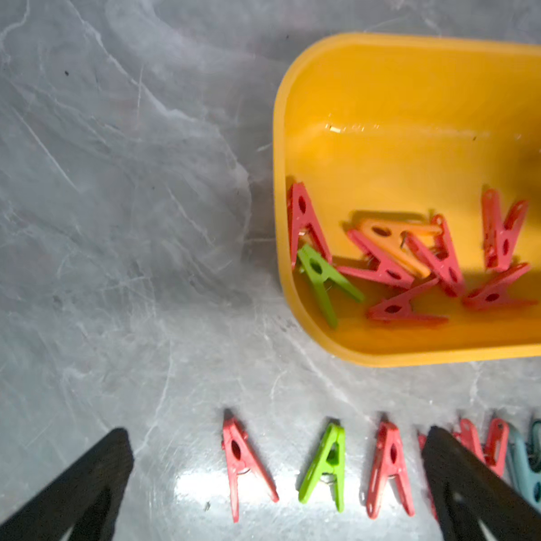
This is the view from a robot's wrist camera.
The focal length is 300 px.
Q: in the gripper's frame, how should the end effector translate to align with the red clothespin located at (x=241, y=460) (meters)? 0.026m left and 0.097m down, roughly.
Where does the green clothespin located at (x=329, y=463) lie vertically with respect to the gripper's line of approach, according to the wrist camera (meters)? Looks like 0.108m down.
Check: the green clothespin located at (x=329, y=463) lies to the left of the end effector? no
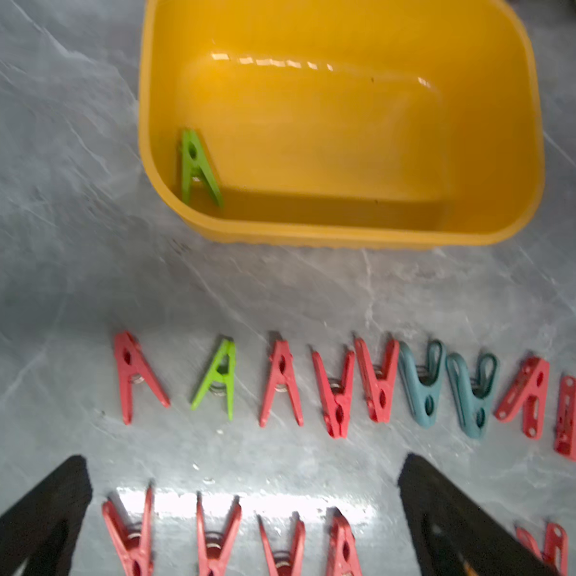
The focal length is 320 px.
Q: in the gripper's frame, how should the end effector translate to align with the green clothespin located at (x=197, y=169) (meters)? 0.039m left and 0.055m up, roughly.
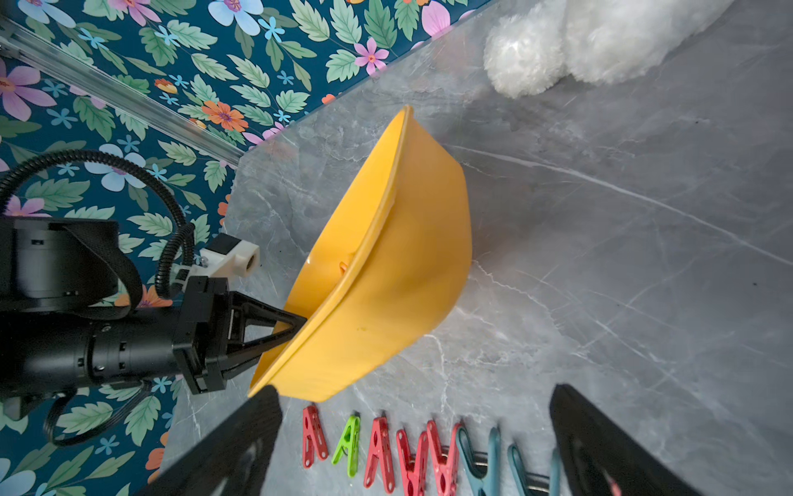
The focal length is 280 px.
Q: in the gripper's frame, how should the end effector translate to align with the red plastic clothespin located at (x=312, y=428) (meters)? 0.110m left and 0.231m down, roughly.
